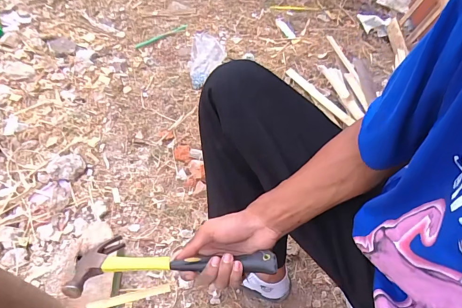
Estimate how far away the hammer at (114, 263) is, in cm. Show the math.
Edges: (61, 288), (276, 263)
Actual span across the view ≈ 29.7 cm
Span in the image = √((276 − 61)² + (288 − 263)²) = 216 px
Focal length ≈ 340 px
Depth = focal length × actual span / span in the image = 340 × 29.7 / 216 = 46.8 cm
